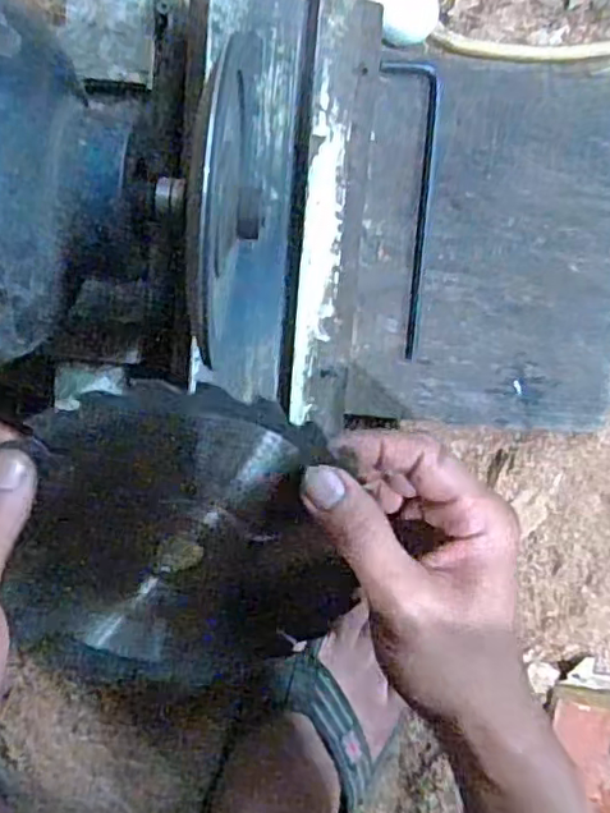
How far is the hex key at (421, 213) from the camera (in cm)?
40.8
